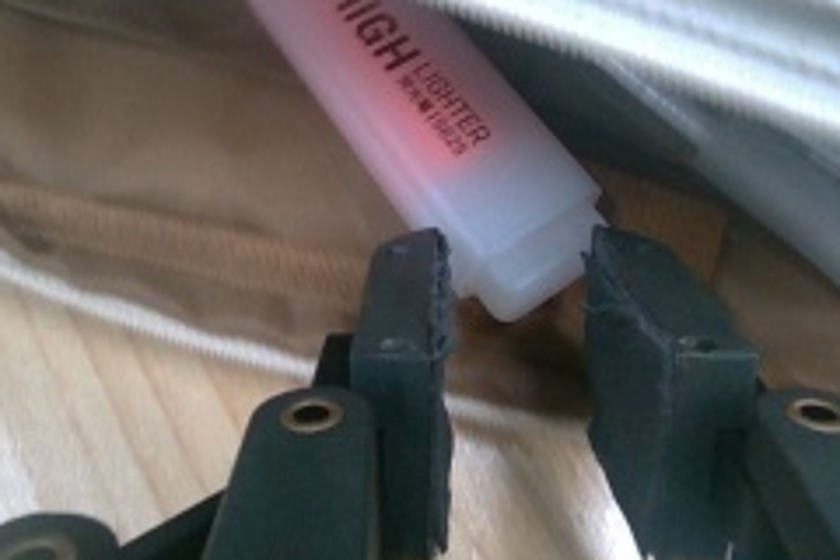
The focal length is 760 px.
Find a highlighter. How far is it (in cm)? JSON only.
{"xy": [474, 169], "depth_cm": 9.8}
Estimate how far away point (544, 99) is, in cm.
13.2
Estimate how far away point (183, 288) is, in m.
0.120
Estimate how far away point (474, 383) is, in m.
0.122
